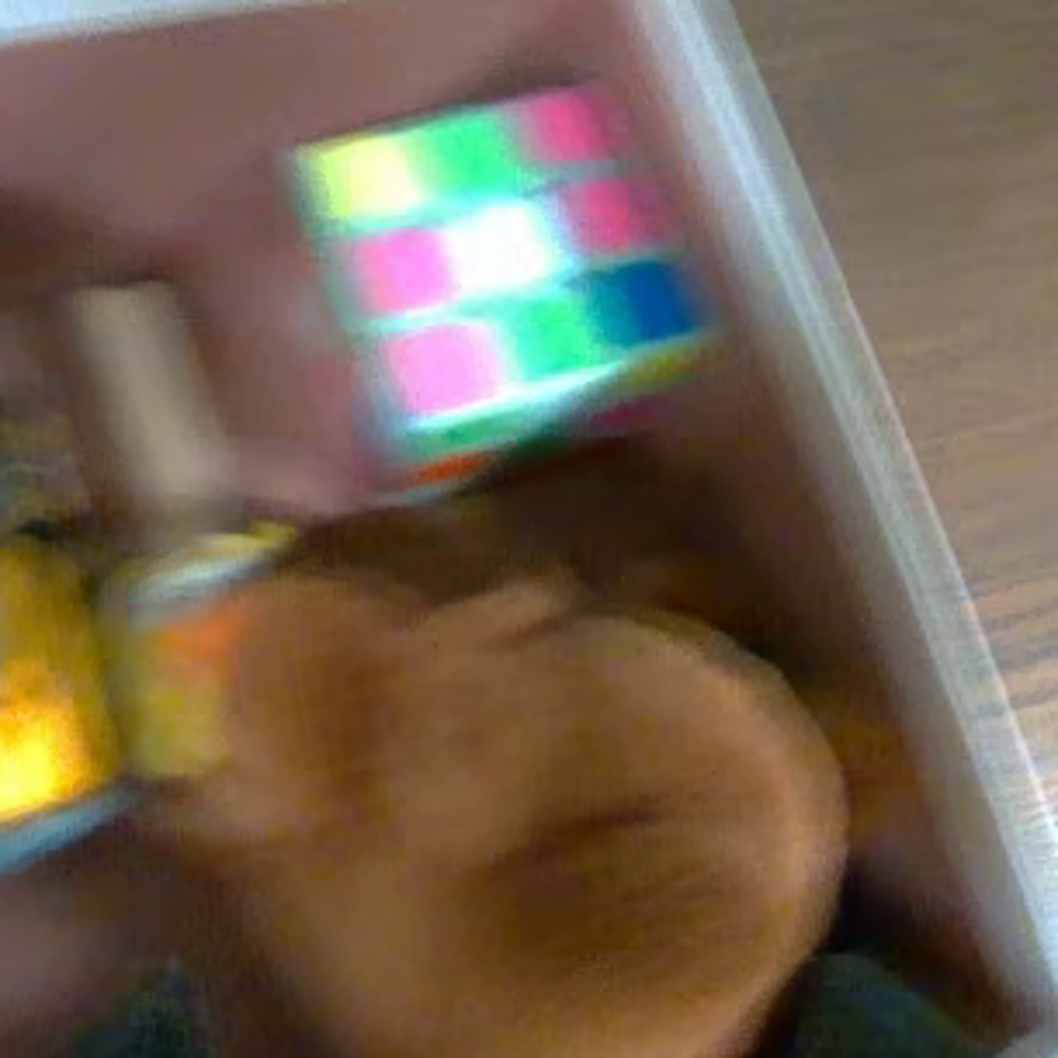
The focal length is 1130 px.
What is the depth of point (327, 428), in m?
0.251
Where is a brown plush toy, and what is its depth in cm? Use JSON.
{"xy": [529, 785], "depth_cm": 16.6}
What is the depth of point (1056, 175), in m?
0.315
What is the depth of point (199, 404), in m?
0.243
